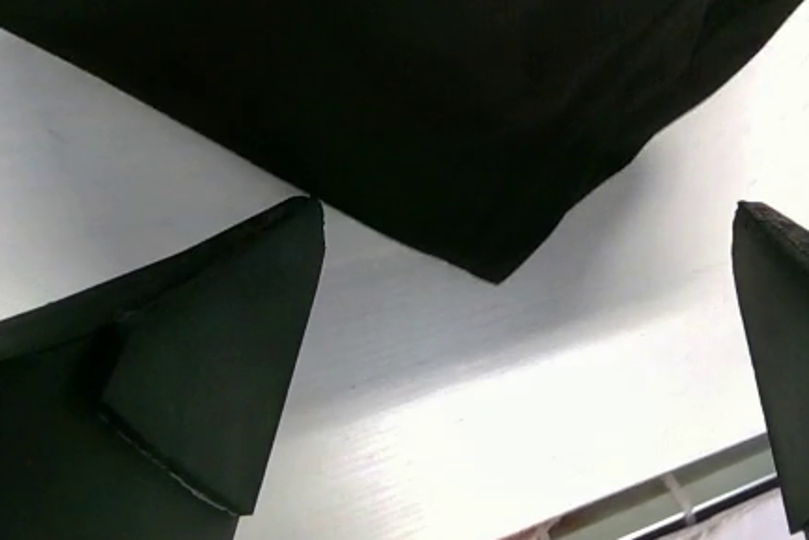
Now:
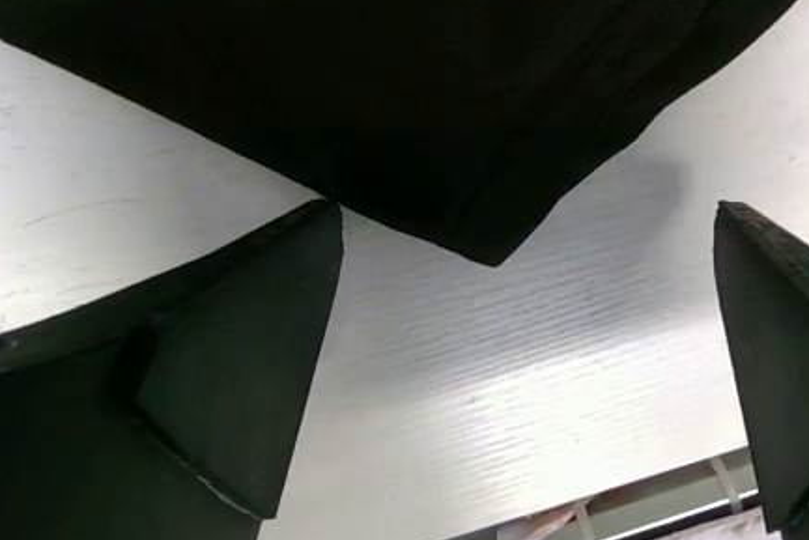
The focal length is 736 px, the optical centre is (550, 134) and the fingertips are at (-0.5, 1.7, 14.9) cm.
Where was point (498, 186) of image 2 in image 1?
[510, 205]
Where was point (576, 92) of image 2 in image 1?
[585, 119]
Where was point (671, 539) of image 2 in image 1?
out of view
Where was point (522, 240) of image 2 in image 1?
[525, 257]
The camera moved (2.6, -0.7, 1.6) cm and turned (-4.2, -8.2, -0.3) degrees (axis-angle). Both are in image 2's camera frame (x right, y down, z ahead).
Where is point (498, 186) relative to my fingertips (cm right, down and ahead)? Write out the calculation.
In image 1: (510, 205)
Lens distortion: small
Without the rotation = (510, 205) rotated by (4.2, 8.2, 0.3) degrees = (615, 151)
Shift in x = 615 - 498 = 117 px
Pixels from centre = 615 - 550 = 65 px
Depth = (focal length * move right - pixels from centre * move ahead) / shift = (736 * 2.6 - 65 * 1.6) / 117 = (1913.6 - 104) / 117 = 1809.6 / 117 = 15.5 cm
Right of the camera = (x - centre x) * depth / focal length = (498 - 550) * 15.5 / 736 = -1.1 cm
Down from the camera = (y - centre y) * depth / focal length = (186 - 134) * 15.5 / 736 = 1.1 cm
Offset = (right, down, depth) - fingertips = (-1.1, 1.1, 15.5) - (-0.5, 1.7, 14.9) = (-0.6, -0.6, 0.6) cm
Would the fingertips close on that exact spot? maybe
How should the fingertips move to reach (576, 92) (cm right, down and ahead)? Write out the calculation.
In image 1: (585, 119)
Lens distortion: small
Without the rotation = (585, 119) rotated by (4.2, 8.2, 0.3) degrees = (693, 64)
Shift in x = 693 - 576 = 117 px
Pixels from centre = 693 - 550 = 143 px
Depth = (focal length * move right - pixels from centre * move ahead) / shift = (736 * 2.6 - 143 * 1.6) / 117 = (1913.6 - 228.8) / 117 = 1684.8 / 117 = 14.4 cm
Right of the camera = (x - centre x) * depth / focal length = (576 - 550) * 14.4 / 736 = 0.5 cm
Down from the camera = (y - centre y) * depth / focal length = (92 - 134) * 14.4 / 736 = -0.8 cm
Offset = (right, down, depth) - fingertips = (0.5, -0.8, 14.4) - (-0.5, 1.7, 14.9) = (1.0, -2.5, -0.5) cm
Would the fingertips close on that exact spot? no
